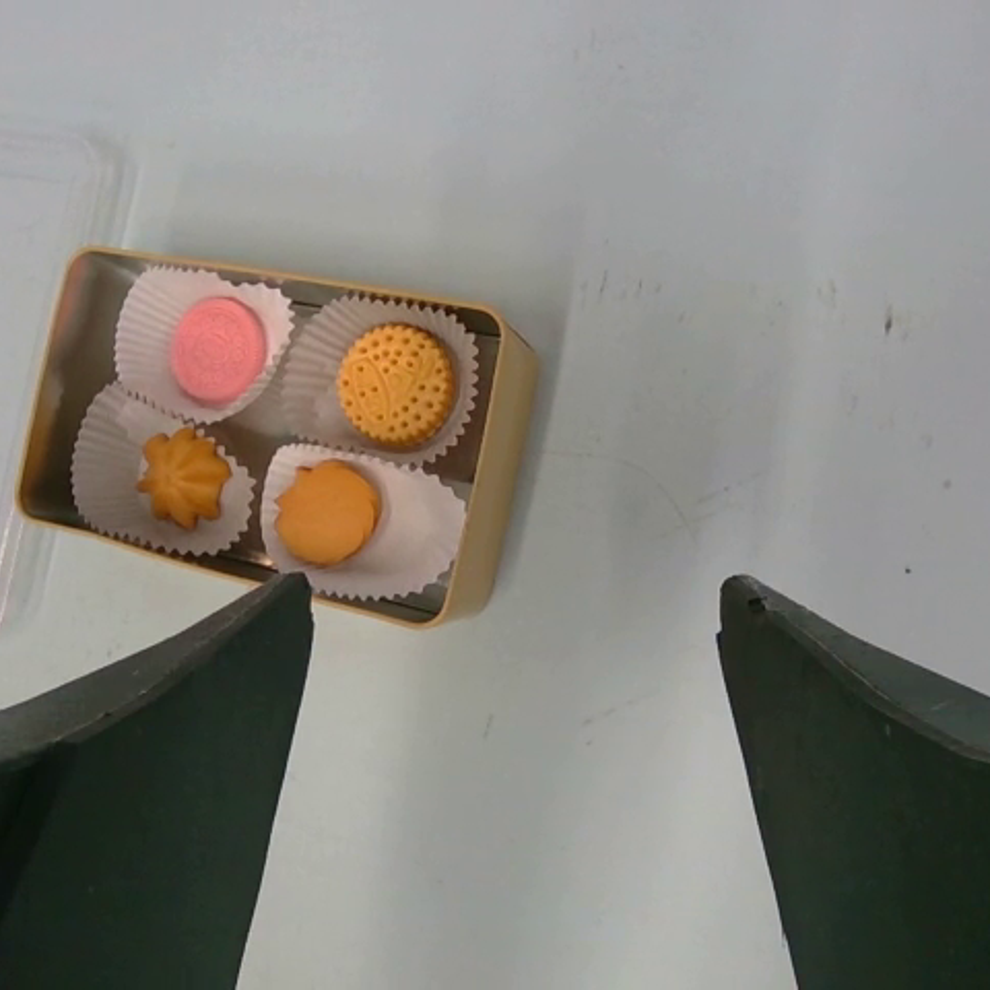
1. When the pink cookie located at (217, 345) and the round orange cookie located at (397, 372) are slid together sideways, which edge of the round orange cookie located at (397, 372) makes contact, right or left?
left
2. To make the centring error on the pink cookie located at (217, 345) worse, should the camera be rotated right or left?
right
